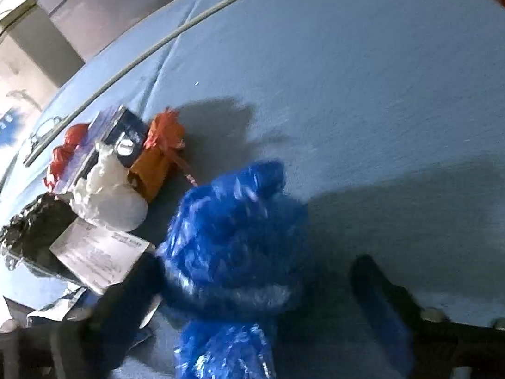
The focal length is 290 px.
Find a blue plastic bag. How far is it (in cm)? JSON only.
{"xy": [231, 251], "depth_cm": 9.6}
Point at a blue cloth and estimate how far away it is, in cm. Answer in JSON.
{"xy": [437, 145], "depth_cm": 13.7}
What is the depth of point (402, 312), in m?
0.070
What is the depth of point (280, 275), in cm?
10.2
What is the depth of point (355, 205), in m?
0.141
